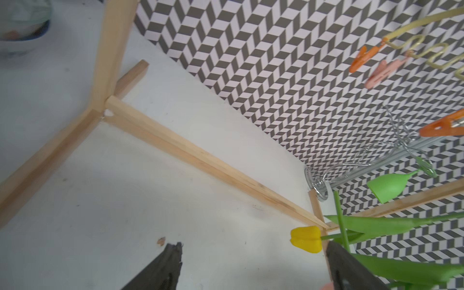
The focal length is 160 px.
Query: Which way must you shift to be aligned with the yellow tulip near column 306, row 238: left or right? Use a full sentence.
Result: To reach the yellow tulip near column 306, row 238, the hand has to go right.
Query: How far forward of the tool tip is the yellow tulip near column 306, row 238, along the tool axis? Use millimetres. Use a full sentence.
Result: In the gripper's forward direction, the gap from the tips to the yellow tulip near column 306, row 238 measures 98 millimetres.
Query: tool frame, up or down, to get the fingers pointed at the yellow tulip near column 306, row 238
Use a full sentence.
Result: For pointing at the yellow tulip near column 306, row 238, the required vertical shift in the tool frame is down.
